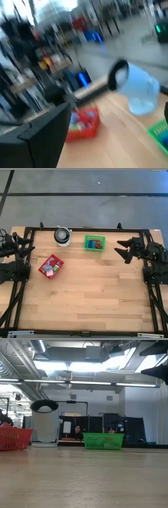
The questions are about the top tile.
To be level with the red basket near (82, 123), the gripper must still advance 0.341 meters.
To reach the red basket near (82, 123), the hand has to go left.
